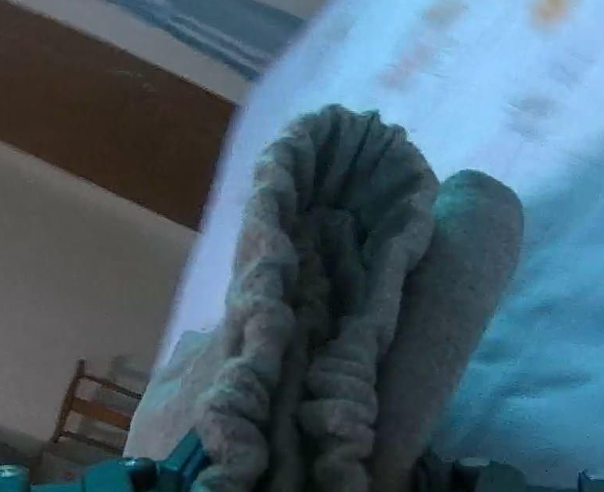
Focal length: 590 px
### The wooden chair seen at (99,402) is how far from the camera?
1: 3.97 m
2: 2.16 m
3: 7.29 m
4: 1.18 m
2

### From where the camera stands, is the surface at (71,316) or the surface at (327,210) closer?
1: the surface at (327,210)
2: the surface at (71,316)
1

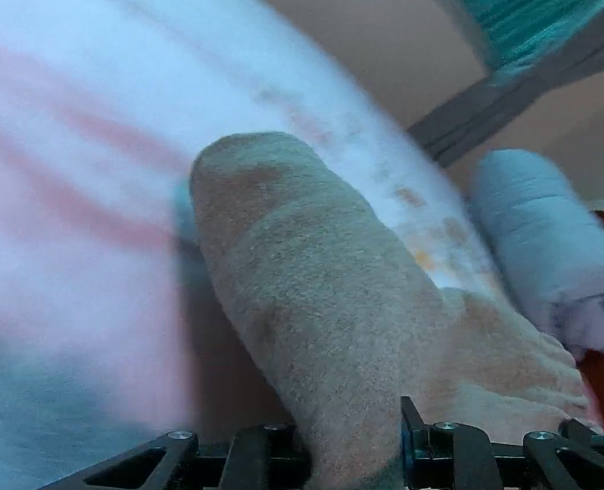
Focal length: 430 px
### The surface at (249,108) is how far from the camera?
1: 0.21 m
2: 0.39 m
2

### From where the camera stands, is the rolled pale lavender cloth seen at (563,256) or the surface at (536,22) closer?
1: the surface at (536,22)
2: the rolled pale lavender cloth seen at (563,256)
2

